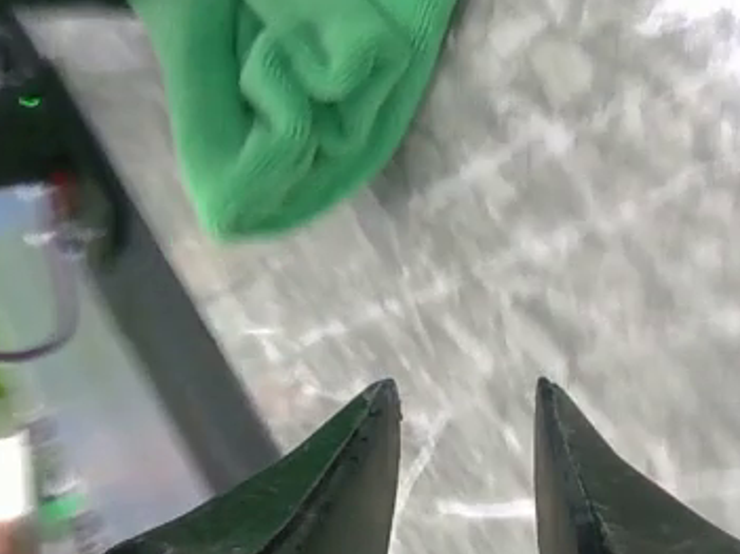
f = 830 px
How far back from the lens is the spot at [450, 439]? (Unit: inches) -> about 11.7in
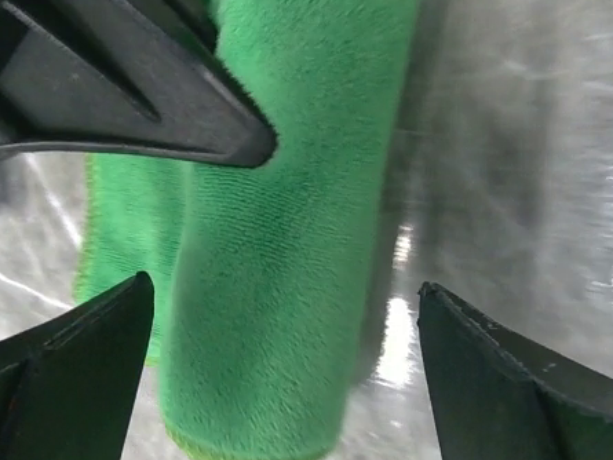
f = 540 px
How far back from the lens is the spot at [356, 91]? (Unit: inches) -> about 5.8in
